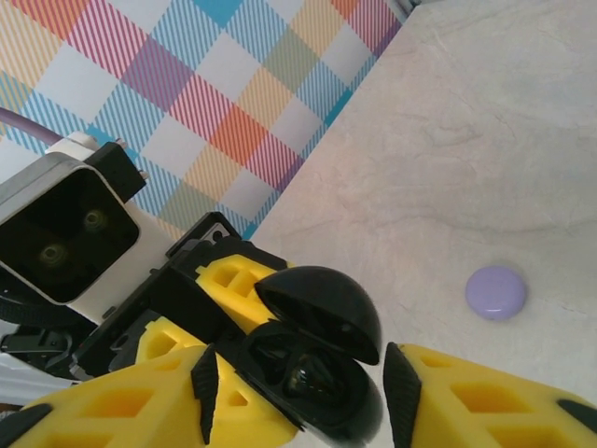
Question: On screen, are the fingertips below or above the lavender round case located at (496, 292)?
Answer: below

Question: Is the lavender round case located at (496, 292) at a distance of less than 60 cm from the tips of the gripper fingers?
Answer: yes

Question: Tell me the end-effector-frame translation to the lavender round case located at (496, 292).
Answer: 17.5 cm to the right; 12.1 cm down; 19.3 cm forward

